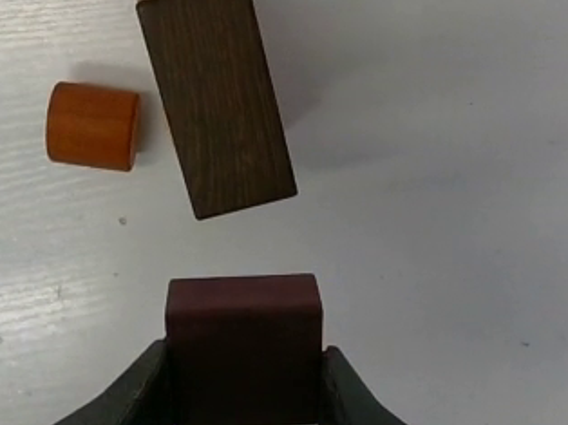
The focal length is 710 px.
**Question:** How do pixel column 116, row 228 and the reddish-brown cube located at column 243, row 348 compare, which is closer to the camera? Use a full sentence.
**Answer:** In the comparison between pixel column 116, row 228 and the reddish-brown cube located at column 243, row 348, the closer to the camera is the reddish-brown cube located at column 243, row 348.

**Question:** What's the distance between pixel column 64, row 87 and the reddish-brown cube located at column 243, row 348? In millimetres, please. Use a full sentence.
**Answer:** Taking depth into account, pixel column 64, row 87 and the reddish-brown cube located at column 243, row 348 are 158 mm apart.

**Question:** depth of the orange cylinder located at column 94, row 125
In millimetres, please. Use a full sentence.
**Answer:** The estimated depth of the orange cylinder located at column 94, row 125 from the camera is 252 mm.

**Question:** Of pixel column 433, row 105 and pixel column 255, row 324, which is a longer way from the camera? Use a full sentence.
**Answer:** For pixel column 433, row 105 versus pixel column 255, row 324, the deeper object is pixel column 433, row 105.

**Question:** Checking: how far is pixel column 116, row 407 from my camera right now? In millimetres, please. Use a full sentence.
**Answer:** In camera coordinates, pixel column 116, row 407 has a depth of 99 mm.

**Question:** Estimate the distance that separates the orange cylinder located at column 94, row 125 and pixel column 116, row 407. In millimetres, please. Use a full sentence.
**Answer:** The direct distance between the orange cylinder located at column 94, row 125 and pixel column 116, row 407 works out to 169 mm.

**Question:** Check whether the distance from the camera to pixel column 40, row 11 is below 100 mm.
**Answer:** no

